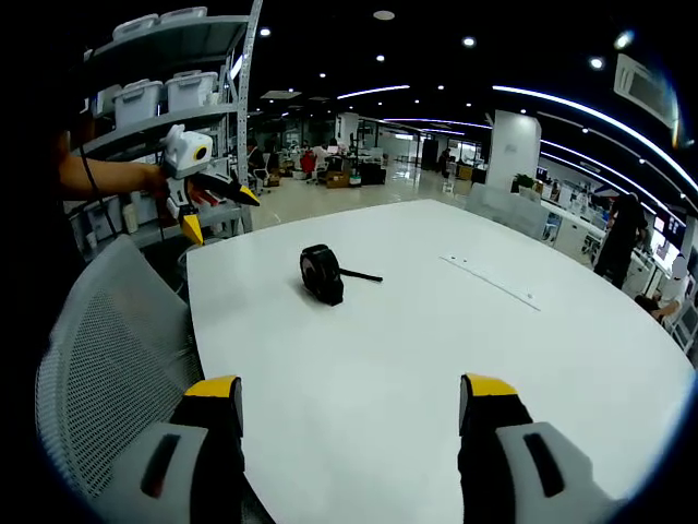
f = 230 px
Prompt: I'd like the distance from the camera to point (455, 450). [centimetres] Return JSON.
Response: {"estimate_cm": 18.2}

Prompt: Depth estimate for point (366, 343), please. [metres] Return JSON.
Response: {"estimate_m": 0.332}

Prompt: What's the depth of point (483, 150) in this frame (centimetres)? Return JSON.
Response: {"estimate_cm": 492.4}

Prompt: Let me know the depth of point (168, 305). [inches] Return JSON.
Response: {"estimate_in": 12.0}

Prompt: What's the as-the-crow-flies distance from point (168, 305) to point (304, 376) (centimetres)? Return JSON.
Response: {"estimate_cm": 27.4}

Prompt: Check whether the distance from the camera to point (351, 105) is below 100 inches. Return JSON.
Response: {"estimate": false}

